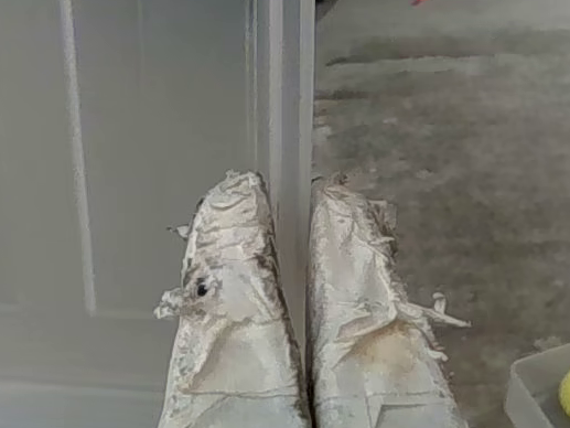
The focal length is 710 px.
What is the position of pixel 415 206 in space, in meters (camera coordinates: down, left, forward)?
(-0.009, -0.175, 0.993)

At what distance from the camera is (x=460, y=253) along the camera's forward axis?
94.0 cm

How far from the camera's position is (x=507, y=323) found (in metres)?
0.869

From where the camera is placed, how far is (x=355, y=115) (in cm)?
112.6

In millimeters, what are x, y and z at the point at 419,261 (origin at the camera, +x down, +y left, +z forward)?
(62, -170, 928)

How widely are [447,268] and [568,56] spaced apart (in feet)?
1.748

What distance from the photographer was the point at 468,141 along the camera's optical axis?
1.090 meters

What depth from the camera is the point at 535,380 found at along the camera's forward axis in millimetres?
764

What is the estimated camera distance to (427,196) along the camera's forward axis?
100.8 cm

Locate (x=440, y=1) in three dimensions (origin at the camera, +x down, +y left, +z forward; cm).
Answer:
(-39.2, -28.4, 135.9)

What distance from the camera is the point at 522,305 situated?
887 mm

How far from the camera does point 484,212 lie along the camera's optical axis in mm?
990

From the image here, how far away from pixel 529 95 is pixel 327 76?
32.0 cm

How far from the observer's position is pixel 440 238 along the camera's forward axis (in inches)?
37.68

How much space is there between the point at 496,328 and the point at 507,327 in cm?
1.3

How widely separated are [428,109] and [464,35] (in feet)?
0.731

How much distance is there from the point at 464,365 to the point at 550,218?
278mm
